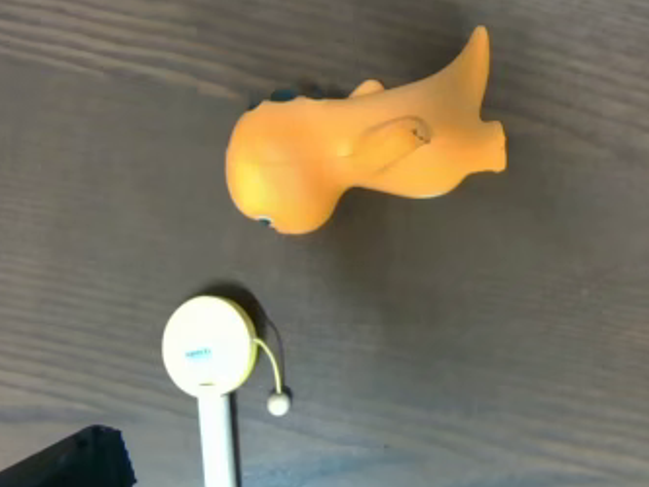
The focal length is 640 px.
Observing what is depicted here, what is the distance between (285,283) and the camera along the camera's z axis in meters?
0.35

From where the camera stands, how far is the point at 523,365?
1.098ft

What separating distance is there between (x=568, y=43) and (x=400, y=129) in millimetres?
164

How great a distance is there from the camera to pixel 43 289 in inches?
14.09

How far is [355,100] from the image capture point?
12.35 inches

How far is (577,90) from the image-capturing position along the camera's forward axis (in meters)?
0.37

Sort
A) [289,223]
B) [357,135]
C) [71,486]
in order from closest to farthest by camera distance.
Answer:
[71,486] → [357,135] → [289,223]

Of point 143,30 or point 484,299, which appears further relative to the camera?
point 143,30

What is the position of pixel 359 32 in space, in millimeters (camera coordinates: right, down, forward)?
(22, -127, 381)

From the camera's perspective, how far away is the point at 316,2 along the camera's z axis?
0.39 metres

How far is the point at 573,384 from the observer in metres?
0.33

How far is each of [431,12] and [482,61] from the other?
8.8 cm

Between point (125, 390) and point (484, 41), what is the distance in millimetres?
256

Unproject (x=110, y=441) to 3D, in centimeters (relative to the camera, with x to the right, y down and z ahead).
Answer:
(-3.2, 3.0, 10.3)

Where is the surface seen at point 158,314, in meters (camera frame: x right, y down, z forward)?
(-0.085, 0.038, 0.352)

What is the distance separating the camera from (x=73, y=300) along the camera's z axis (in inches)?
14.00

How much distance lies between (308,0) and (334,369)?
0.719 ft

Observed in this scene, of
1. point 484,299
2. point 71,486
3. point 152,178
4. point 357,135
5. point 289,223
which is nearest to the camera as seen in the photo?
point 71,486

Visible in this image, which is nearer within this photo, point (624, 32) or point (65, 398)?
point (65, 398)

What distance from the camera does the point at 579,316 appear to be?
0.34 meters

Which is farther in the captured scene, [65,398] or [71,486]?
[65,398]

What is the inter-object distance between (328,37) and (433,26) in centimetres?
6.4

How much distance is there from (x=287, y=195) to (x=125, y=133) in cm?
12.1
